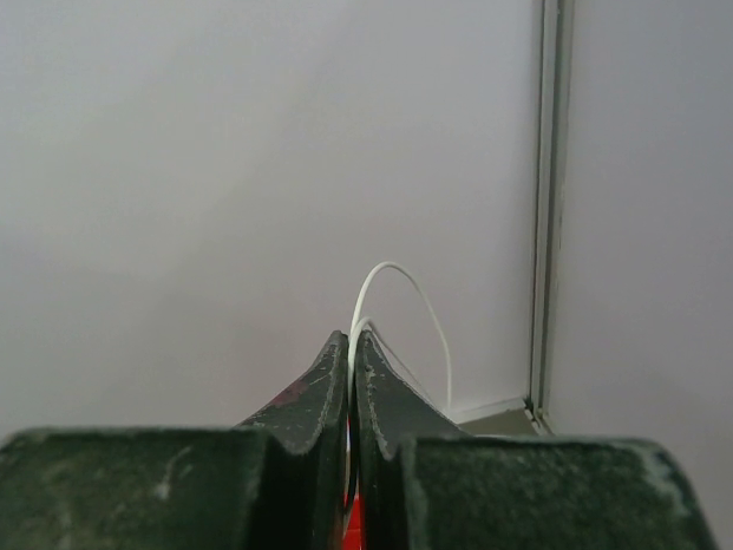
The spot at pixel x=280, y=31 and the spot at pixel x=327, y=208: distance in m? 0.226 metres
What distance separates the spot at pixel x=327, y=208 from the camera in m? 0.646 metres
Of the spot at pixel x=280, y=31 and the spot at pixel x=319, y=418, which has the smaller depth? The spot at pixel x=319, y=418
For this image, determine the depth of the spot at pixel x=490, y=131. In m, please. 0.628 metres
